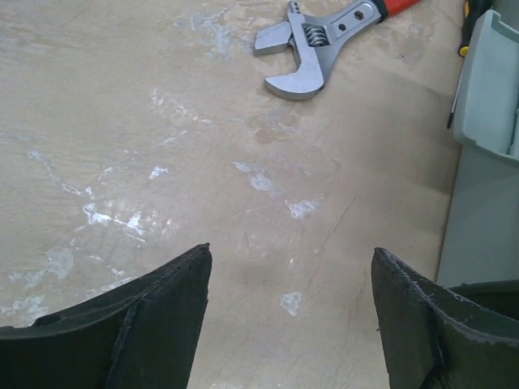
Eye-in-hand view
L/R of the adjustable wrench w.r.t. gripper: right
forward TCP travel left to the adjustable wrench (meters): 0.201
